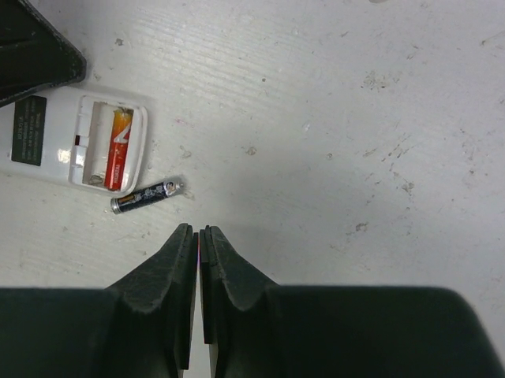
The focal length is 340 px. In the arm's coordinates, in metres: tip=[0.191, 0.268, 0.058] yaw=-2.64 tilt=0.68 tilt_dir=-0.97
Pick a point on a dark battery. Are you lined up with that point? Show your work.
Dark battery: at (166, 189)
Spot straight below the gripper: (205, 201)
Error right in the picture ≈ -0.022 m
Error up in the picture ≈ 0.008 m
Picture right, in the arm's axes = (cos(yaw), sin(yaw)) = (cos(-2.64), sin(-2.64)) = (-0.877, -0.481)
Picture up, in the arm's axes = (-sin(yaw), cos(yaw)) = (0.481, -0.877)
Move = error right × picture right + error up × picture up = -0.022 × (-0.877, -0.481) + 0.008 × (0.481, -0.877) = (0.023, 0.004) m
Goal = tip + move = (0.191, 0.268) + (0.023, 0.004) = (0.214, 0.272) m
Distance to move = √(0.023² + 0.004²) = 0.023 m
Lined up (within 0.02 m)? 0.023 ≥ 0.02, so no
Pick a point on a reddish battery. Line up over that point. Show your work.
Reddish battery: at (121, 113)
Spot straight below the gripper: (205, 201)
Error right in the picture ≈ -0.046 m
Error up in the picture ≈ 0.050 m
Picture right, in the arm's axes = (cos(yaw), sin(yaw)) = (cos(-2.64), sin(-2.64)) = (-0.877, -0.481)
Picture up, in the arm's axes = (-sin(yaw), cos(yaw)) = (0.481, -0.877)
Move = error right × picture right + error up × picture up = -0.046 × (-0.877, -0.481) + 0.050 × (0.481, -0.877) = (0.064, -0.022) m
Goal = tip + move = (0.191, 0.268) + (0.064, -0.022) = (0.255, 0.246) m
Distance to move = √(0.064² + (-0.022)²) = 0.068 m
Lined up already (within 0.02 m)? 0.068 ≥ 0.02, so no
